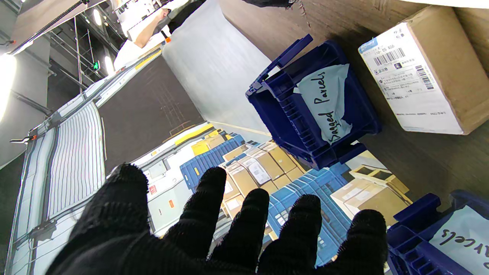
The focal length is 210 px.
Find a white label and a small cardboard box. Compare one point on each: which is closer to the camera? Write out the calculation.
White label: pixel (392, 57), depth ≈ 22.7 cm
Small cardboard box: pixel (420, 57), depth ≈ 20.1 cm
Comparison: 20.1 < 22.7
Closer to the camera: small cardboard box
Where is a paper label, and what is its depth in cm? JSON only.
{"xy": [460, 239], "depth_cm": 25.3}
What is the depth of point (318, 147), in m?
0.359
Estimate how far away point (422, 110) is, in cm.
23.1
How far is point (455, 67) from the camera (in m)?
0.196
